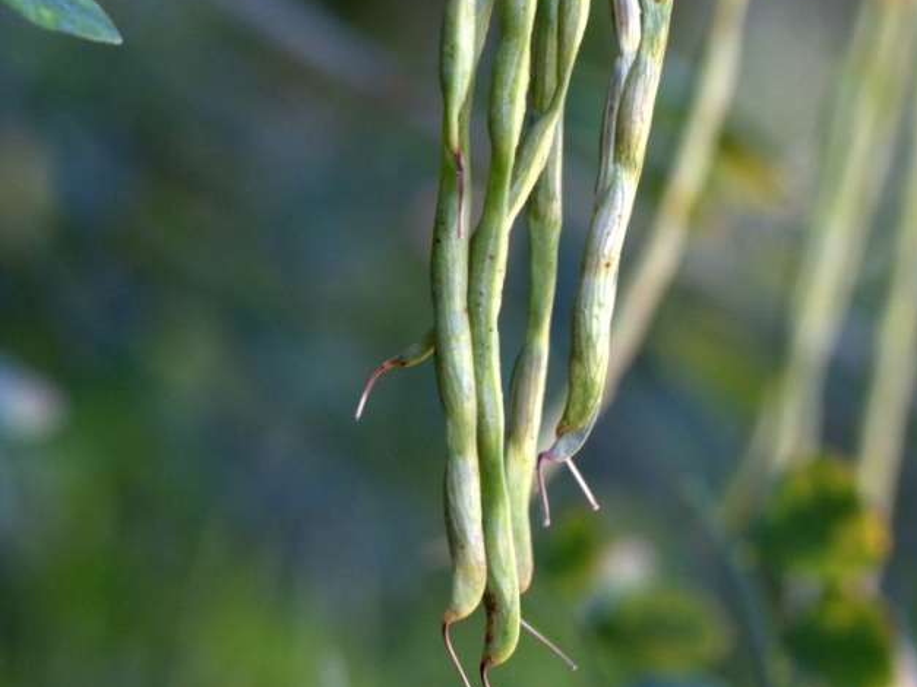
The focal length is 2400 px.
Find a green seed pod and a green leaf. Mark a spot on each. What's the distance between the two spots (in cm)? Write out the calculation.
Green seed pod: at (512, 88), depth ≈ 14.5 cm
Green leaf: at (660, 629), depth ≈ 23.1 cm
Gap across the image ≈ 5.5 cm
Depth gap = 23.1 − 14.5 = 8.6 cm
Straight-line distance = √(gap across the image² + depth gap²) = √(5.5² + 8.6²) = 10.2 cm
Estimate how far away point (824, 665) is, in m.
0.21
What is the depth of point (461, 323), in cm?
14.2
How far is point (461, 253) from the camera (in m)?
0.14
